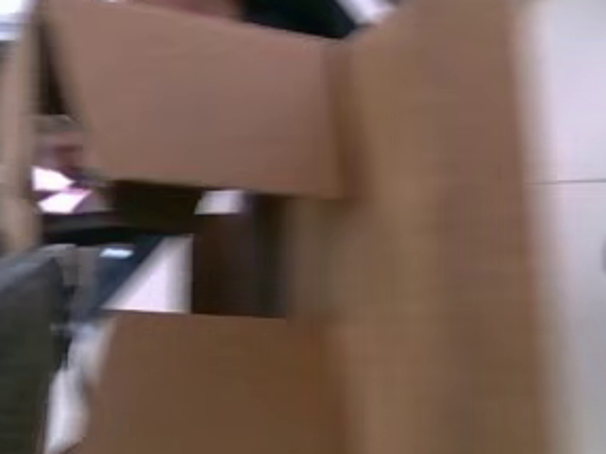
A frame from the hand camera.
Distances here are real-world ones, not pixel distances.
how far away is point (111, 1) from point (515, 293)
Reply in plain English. The Euclidean distance from point (515, 293) to point (111, 1) measures 0.103 metres.
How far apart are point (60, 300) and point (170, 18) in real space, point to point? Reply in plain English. The distance separating point (60, 300) and point (170, 18) is roughly 0.083 metres.
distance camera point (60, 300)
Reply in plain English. Along the camera's viewing axis, point (60, 300) is 0.100 metres out.
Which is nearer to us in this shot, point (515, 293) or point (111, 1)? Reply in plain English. In this photo, of point (515, 293) and point (111, 1), the one closer to the camera is point (515, 293).
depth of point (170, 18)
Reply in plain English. In this image, the depth of point (170, 18) is roughly 0.166 metres.
